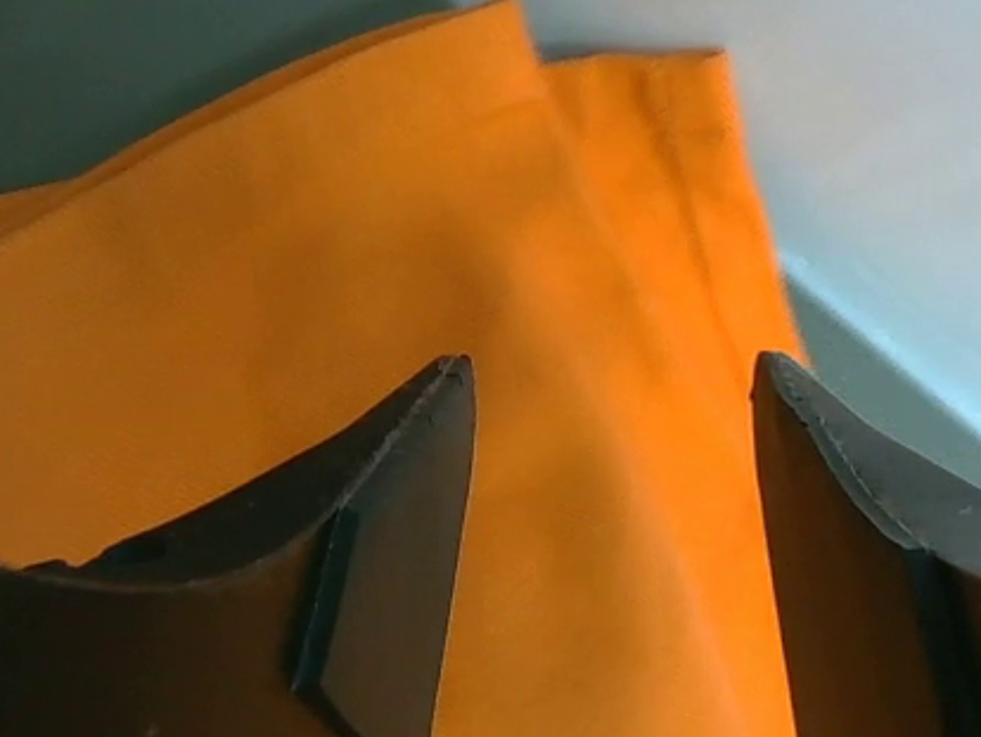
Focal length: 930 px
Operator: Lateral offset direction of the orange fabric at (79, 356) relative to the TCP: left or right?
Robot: Left
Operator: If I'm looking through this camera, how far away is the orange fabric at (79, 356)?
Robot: 5.8 inches
